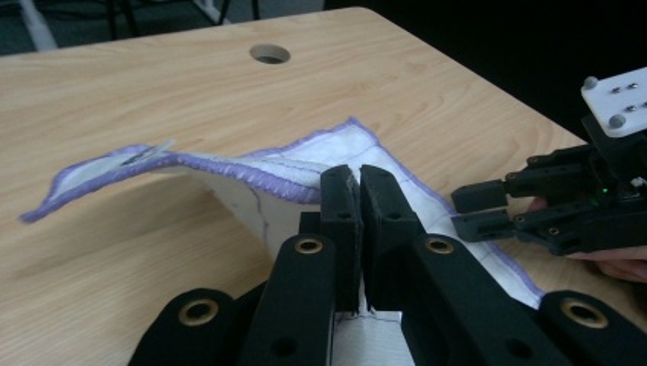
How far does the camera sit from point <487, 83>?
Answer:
That's 458mm.
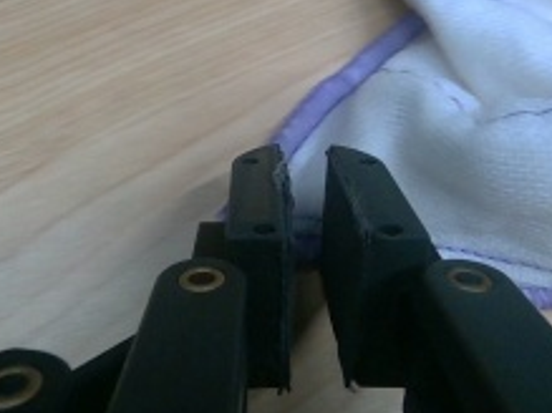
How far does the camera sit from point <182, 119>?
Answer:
That's 123mm.
